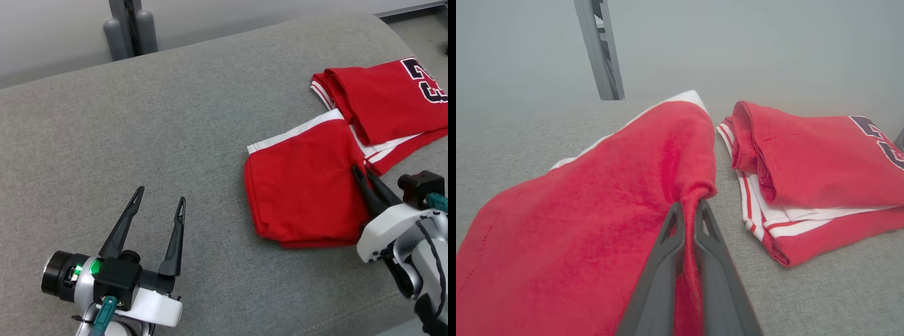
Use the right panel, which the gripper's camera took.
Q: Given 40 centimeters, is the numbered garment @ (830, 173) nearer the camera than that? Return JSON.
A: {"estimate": true}
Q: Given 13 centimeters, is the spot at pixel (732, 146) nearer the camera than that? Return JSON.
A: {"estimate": false}
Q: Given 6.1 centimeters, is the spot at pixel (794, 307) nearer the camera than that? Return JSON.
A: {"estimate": false}
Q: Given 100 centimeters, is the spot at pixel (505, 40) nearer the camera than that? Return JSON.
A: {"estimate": true}
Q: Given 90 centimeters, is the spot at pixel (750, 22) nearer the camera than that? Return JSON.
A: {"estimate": true}
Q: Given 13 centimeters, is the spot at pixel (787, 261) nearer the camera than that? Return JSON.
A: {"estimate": false}
